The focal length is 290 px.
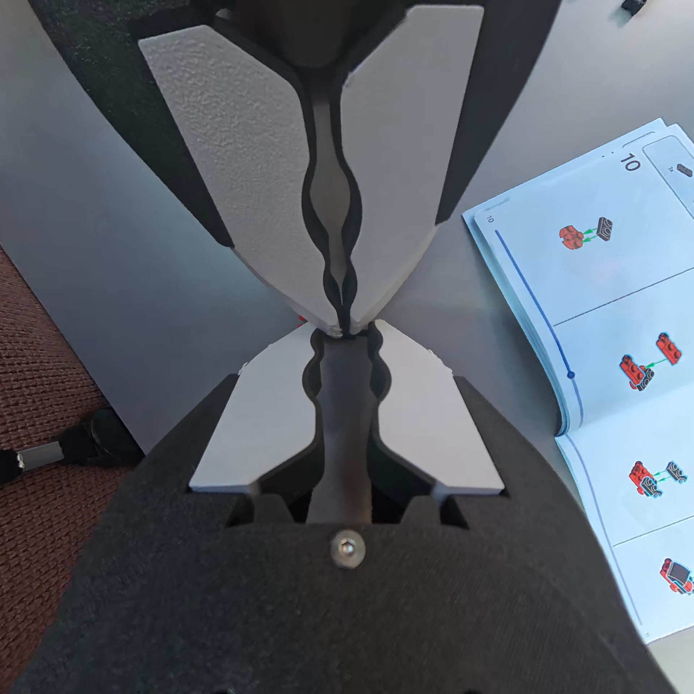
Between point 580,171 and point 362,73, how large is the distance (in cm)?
13.9

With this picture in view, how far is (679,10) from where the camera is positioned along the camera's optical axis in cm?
13.4

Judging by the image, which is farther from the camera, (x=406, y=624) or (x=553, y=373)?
(x=553, y=373)

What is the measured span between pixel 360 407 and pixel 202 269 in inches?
4.31

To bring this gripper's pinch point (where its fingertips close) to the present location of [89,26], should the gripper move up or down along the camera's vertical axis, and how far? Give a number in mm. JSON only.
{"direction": "up", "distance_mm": 44}

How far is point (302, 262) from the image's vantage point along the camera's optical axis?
86 mm

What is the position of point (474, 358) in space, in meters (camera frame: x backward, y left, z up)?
(-0.153, -0.067, -0.006)

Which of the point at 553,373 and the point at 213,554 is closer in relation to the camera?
the point at 213,554

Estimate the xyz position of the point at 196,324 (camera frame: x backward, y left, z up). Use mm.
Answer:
(-153, 79, 12)

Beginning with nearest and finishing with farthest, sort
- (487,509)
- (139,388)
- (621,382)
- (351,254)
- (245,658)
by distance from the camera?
(245,658) → (487,509) → (351,254) → (621,382) → (139,388)

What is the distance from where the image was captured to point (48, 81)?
0.141 m

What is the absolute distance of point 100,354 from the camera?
155 millimetres

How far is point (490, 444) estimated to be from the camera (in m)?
0.072

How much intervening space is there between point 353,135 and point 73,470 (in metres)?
0.174

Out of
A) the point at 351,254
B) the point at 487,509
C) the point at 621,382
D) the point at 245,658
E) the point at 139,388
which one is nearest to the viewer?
the point at 245,658

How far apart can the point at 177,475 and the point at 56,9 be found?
0.086 m

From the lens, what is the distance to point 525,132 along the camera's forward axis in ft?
0.462

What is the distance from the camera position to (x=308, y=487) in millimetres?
74

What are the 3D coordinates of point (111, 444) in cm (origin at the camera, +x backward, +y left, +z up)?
(-14.8, 12.0, -5.0)

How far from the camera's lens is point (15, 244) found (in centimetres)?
15.0

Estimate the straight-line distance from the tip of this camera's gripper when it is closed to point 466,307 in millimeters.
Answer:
63

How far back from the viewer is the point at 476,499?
2.40 inches

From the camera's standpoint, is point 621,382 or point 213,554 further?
point 621,382

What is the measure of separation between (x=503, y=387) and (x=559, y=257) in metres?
0.067

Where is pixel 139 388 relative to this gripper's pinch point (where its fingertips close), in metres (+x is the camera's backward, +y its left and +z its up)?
(-0.014, 0.111, -0.032)

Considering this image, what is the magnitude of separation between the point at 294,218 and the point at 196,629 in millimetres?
81

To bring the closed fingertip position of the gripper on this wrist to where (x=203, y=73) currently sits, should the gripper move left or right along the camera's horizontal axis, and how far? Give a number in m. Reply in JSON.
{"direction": "left", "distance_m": 0.026}
